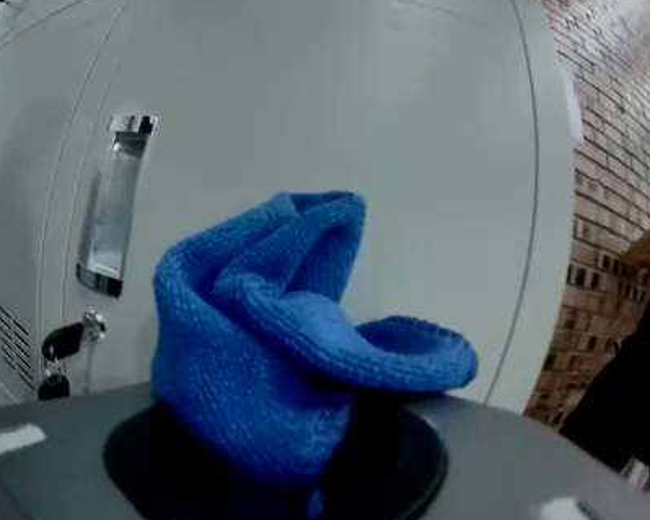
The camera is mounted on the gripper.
Query: What is the true 3D distance from point (334, 75) to point (166, 359) in m?
Result: Just about 0.133 meters.
Query: what depth is point (230, 149) at
[m]
Result: 0.102 meters.
Query: Of point (325, 323) and point (232, 173), is the latter farther from the camera?
Result: yep
Query: Give the depth of point (336, 246) relative to the camera. [m]
Result: The camera is 0.084 meters from point (336, 246).
Query: Is it the case that point (166, 359) is closer to the camera than point (406, 152)?
Result: yep
Query: So how far away from us is point (334, 75) in this picture in m?
Result: Point (334, 75) sits about 0.100 meters away.
Query: Estimate the true distance between point (325, 323) and point (232, 173). [m]
Result: approx 0.078 meters
